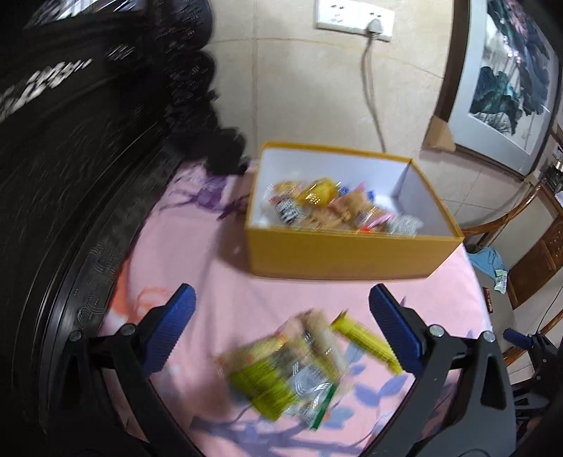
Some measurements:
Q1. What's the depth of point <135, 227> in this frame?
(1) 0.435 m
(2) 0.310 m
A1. (2)

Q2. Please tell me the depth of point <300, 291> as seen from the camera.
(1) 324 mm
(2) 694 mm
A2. (1)

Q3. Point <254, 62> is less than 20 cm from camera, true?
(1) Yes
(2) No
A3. (2)

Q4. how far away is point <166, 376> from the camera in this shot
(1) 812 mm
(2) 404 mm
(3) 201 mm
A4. (3)

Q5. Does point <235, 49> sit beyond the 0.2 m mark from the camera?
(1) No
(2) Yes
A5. (2)

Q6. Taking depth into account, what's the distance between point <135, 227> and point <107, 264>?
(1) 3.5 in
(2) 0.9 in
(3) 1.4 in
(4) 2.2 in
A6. (1)

